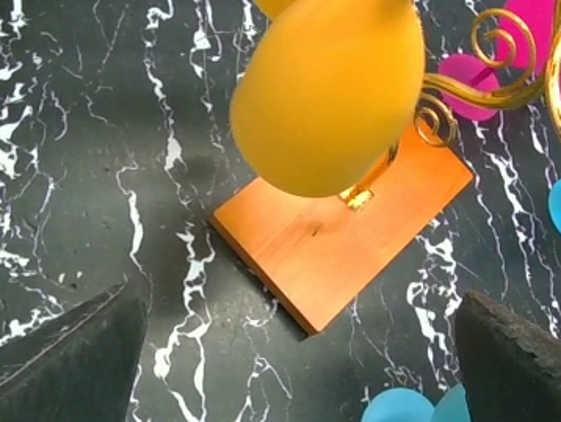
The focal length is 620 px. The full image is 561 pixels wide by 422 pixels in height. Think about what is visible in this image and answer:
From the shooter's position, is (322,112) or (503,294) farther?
(503,294)

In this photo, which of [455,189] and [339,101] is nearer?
[339,101]

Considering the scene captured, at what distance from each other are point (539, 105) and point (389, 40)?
46.3 centimetres

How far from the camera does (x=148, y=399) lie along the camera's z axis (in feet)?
1.39

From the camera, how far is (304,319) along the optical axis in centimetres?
45.8

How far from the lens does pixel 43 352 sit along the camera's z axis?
9.8 centimetres

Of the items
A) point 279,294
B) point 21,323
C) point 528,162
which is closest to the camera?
point 21,323

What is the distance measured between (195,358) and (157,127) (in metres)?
0.18

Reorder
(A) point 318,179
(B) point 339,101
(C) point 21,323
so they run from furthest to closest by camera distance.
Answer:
1. (C) point 21,323
2. (A) point 318,179
3. (B) point 339,101

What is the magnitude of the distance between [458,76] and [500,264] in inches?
7.48

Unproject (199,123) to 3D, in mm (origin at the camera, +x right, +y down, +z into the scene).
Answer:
(-65, -71, 504)

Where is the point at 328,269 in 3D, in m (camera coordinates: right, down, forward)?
(0.037, 0.045, 0.476)

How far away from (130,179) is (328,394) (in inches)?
8.73

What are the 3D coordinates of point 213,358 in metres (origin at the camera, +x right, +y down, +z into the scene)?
(-0.048, 0.107, 0.447)

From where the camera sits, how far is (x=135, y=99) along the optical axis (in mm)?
493

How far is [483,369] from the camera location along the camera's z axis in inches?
4.77

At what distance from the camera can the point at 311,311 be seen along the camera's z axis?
46.0cm

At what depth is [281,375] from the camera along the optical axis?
1.503ft

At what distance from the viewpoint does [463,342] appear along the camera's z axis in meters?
0.14

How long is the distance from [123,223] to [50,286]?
0.220 feet

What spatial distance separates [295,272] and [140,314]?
319mm

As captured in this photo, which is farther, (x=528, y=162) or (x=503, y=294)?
(x=528, y=162)

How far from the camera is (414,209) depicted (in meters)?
0.52
